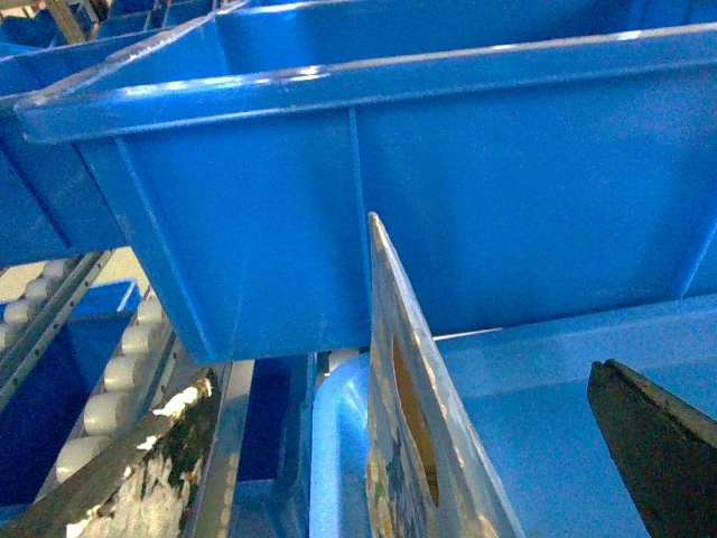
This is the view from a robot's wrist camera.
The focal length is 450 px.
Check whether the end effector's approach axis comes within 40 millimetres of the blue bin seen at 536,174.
no
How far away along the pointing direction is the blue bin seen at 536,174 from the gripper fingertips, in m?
0.141 metres from the fingertips.
